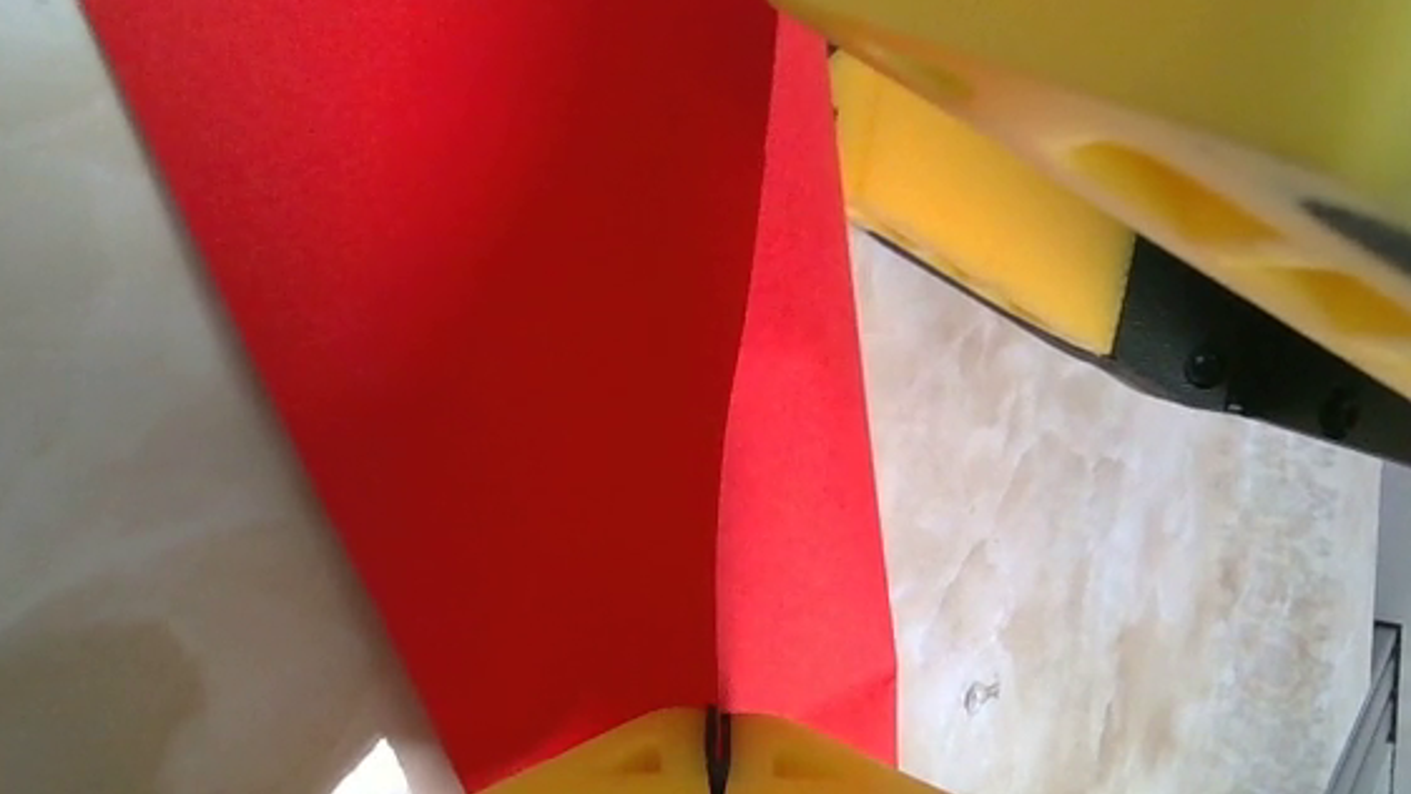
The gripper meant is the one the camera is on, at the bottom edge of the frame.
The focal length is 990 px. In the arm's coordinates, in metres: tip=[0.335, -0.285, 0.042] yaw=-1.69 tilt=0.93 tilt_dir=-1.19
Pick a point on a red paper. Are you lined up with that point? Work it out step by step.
Red paper: pixel (503, 177)
Spot straight below the gripper: (580, 714)
Error right in the image ≈ -0.008 m
Error up in the image ≈ 0.056 m
Image right, in the arm's axes = (cos(yaw), sin(yaw)) = (cos(-1.69), sin(-1.69)) = (-0.119, -0.993)
Image up, in the arm's axes = (-sin(yaw), cos(yaw)) = (0.993, -0.119)
Move = error right * image right + error up * image up = -0.008 * (-0.119, -0.993) + 0.056 * (0.993, -0.119) = (0.057, 0.001) m
Goal = tip + move = (0.335, -0.285) + (0.057, 0.001) = (0.392, -0.284) m
Distance to move = sqrt(0.057^2 + 0.001^2) = 0.057 m
Lined up (within 0.02 m)? 0.057 >= 0.02, so no
